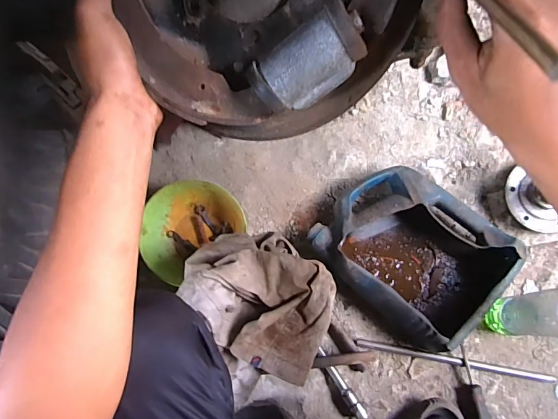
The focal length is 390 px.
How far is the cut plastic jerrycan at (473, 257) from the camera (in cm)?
69.6
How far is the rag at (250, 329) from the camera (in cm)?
56.9
